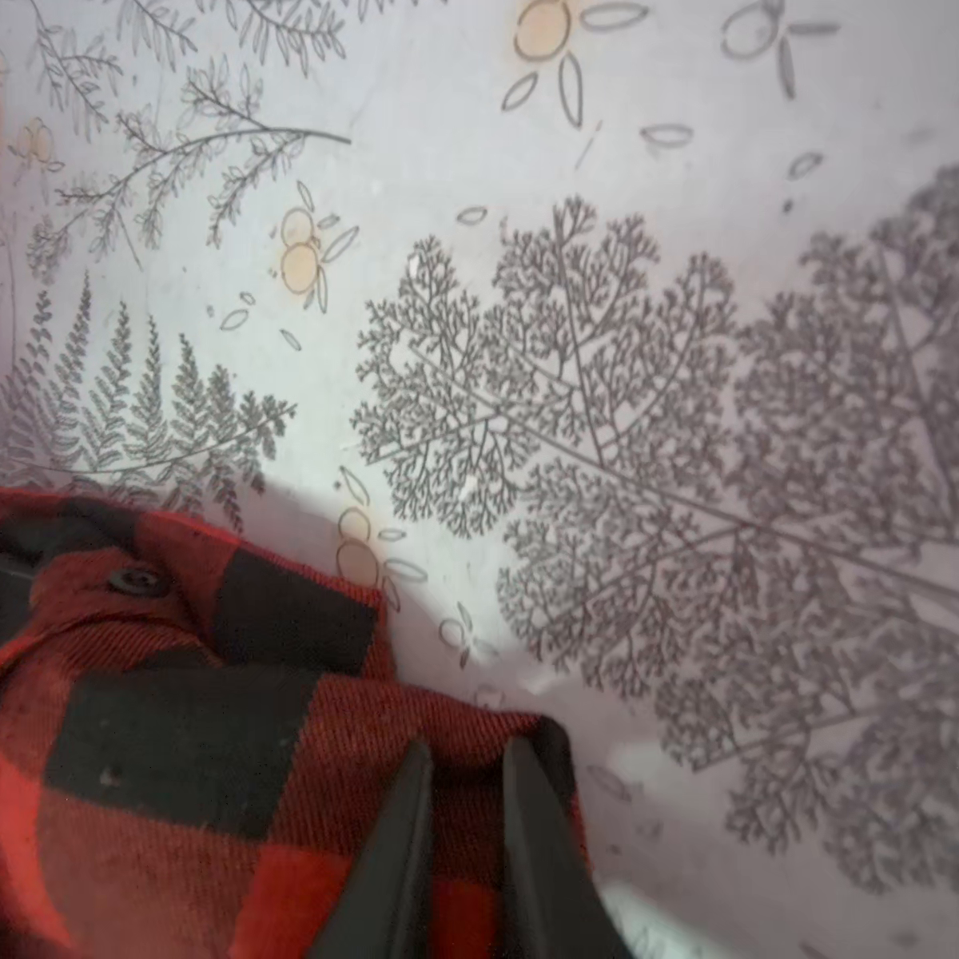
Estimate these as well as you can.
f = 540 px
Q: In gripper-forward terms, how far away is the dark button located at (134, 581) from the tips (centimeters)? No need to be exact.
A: About 4cm
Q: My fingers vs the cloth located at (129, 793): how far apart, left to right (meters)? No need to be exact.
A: 0.05m to the left
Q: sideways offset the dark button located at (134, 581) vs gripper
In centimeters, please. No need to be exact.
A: 8cm to the left
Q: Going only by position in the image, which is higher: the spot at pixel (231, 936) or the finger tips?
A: The finger tips
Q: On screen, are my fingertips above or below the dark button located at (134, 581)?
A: Below
